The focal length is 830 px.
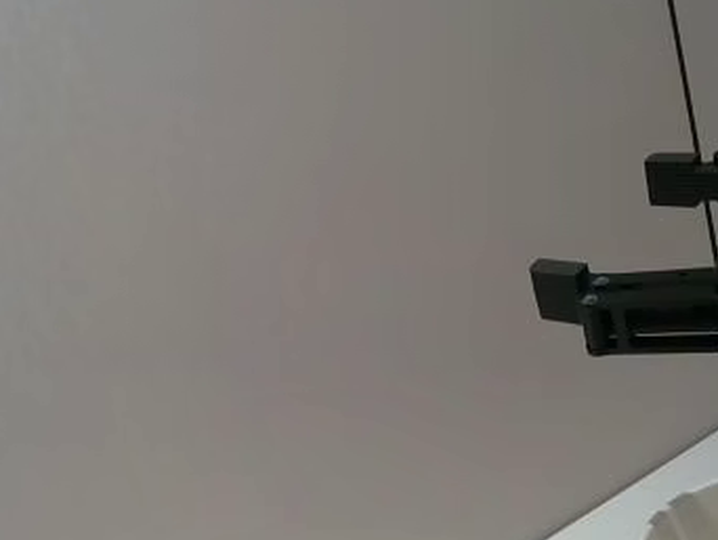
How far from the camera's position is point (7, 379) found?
0.329 m

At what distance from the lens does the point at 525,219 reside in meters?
0.440

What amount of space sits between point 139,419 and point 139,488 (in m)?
0.031

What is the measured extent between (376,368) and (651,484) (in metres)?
0.201

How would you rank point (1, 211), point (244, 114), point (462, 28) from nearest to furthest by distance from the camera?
1. point (1, 211)
2. point (244, 114)
3. point (462, 28)

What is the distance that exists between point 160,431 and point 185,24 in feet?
0.567

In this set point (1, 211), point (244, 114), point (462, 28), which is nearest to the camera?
point (1, 211)

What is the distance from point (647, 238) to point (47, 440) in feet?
1.124

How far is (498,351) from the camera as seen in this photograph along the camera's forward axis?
1.443ft

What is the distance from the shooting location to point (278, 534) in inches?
15.31

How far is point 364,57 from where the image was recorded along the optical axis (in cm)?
38.9

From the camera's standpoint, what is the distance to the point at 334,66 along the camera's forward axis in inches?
15.08

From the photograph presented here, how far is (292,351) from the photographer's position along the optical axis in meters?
0.385

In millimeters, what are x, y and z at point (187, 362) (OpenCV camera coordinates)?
(-75, 41, 363)

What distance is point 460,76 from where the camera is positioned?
41.4cm

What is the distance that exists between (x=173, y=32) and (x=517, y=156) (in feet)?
0.605

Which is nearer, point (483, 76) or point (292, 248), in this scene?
point (292, 248)

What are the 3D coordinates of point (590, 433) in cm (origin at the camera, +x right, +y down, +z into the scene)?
(13.6, 9.6, 47.7)

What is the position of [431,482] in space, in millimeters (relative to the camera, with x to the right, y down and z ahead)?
(38, 111, 428)

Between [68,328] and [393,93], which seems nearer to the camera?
[68,328]

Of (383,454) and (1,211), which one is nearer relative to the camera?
(1,211)

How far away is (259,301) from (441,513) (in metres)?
0.156

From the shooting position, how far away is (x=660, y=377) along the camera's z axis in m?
0.500
